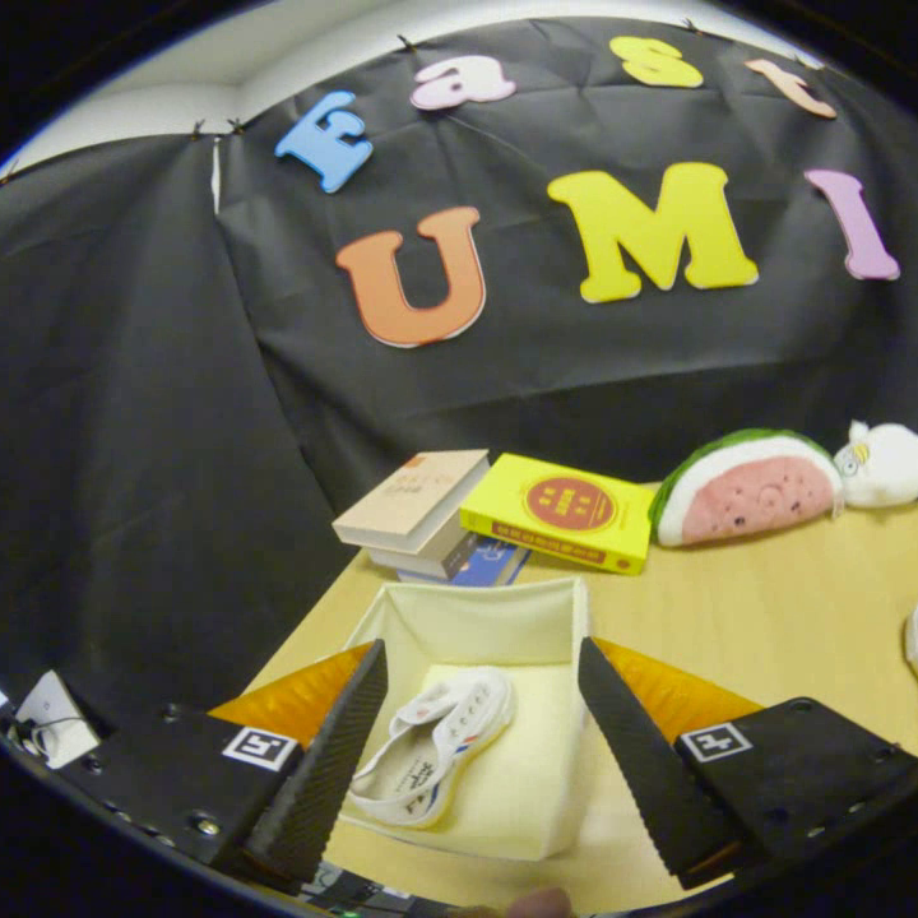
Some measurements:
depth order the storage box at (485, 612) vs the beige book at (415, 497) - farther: beige book
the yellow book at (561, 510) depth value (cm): 56.7
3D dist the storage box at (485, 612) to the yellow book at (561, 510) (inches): 10.1
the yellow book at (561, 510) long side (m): 0.264
